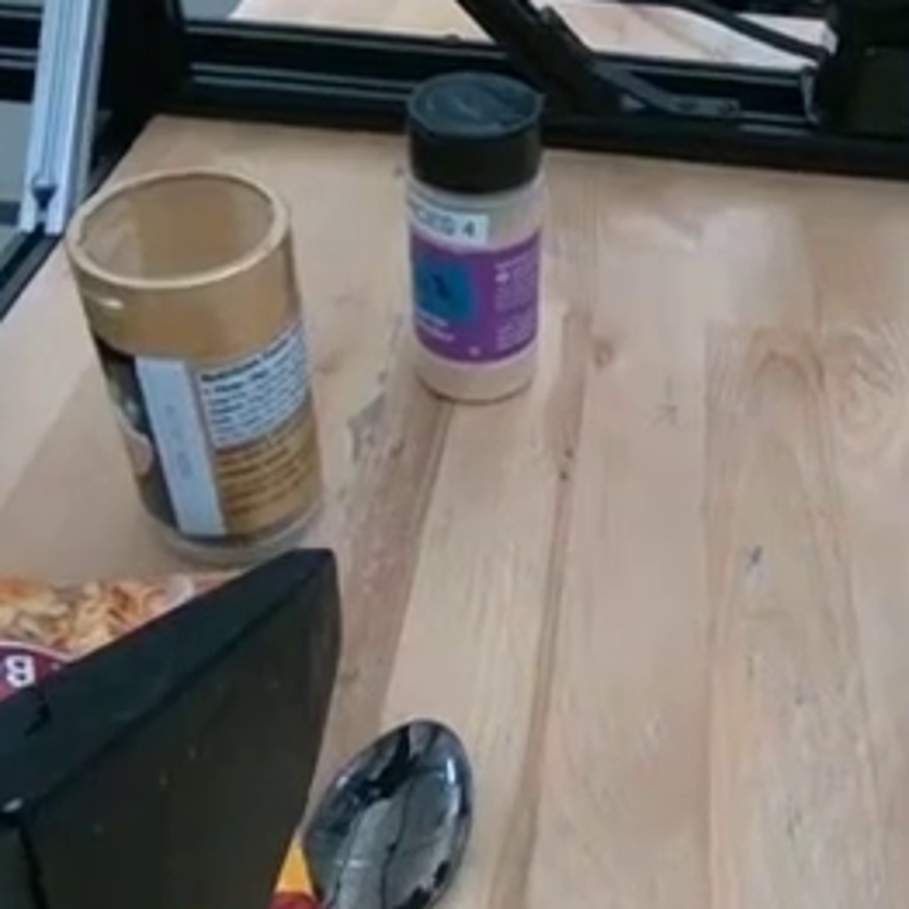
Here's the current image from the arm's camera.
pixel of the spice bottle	(477, 237)
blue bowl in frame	no
